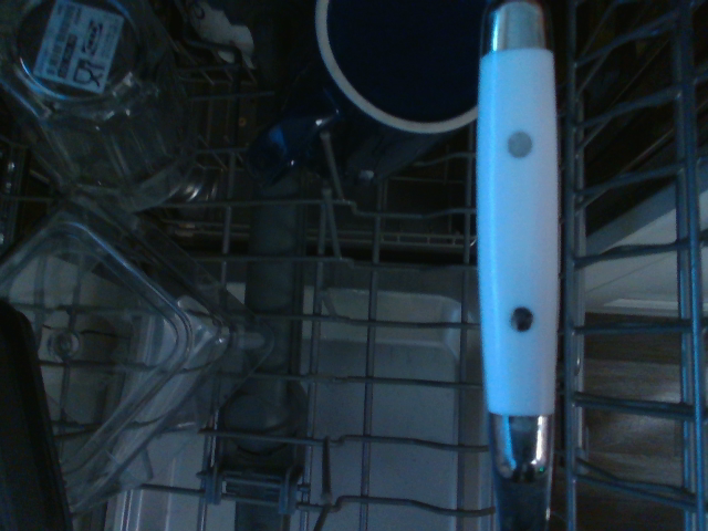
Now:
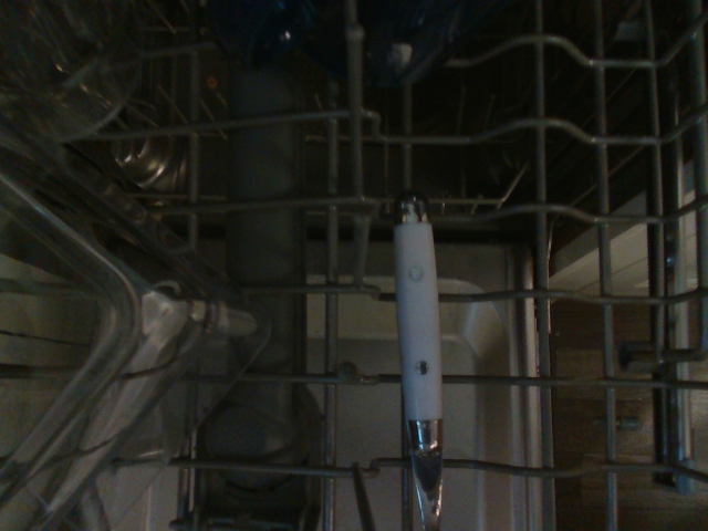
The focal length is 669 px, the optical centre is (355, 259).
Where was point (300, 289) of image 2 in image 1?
[297, 317]
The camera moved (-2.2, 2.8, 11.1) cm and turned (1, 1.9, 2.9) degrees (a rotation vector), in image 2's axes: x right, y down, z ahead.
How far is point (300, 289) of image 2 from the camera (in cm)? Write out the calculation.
Same point in image 1: (297, 317)
Lens distortion: small
Without the rotation = (297, 317) rotated by (-1, -1.9, -2.9) degrees = (278, 332)
Shift in y = 332 - 289 = 43 px
Pixels from centre = 332 - 259 = 73 px
Depth = (focal length · move down - pixels from centre · move ahead) / shift = (669 · 2.8 - 73 · 11.1) / 43 = (1873.2 - 810.3) / 43 = 1062.9 / 43 = 24.7 cm
